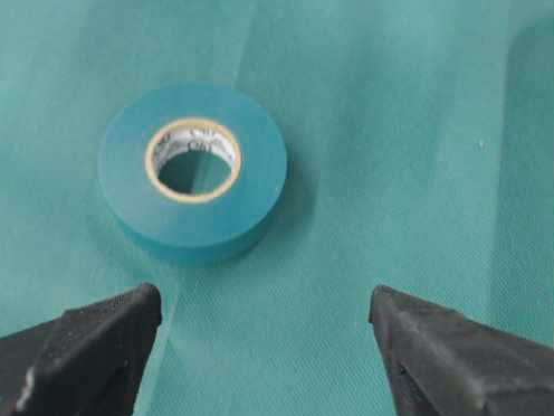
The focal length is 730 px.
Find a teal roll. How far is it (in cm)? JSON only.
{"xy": [250, 167], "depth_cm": 27.9}
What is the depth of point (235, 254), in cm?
28.4
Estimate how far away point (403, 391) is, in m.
0.133
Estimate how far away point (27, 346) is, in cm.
10.8
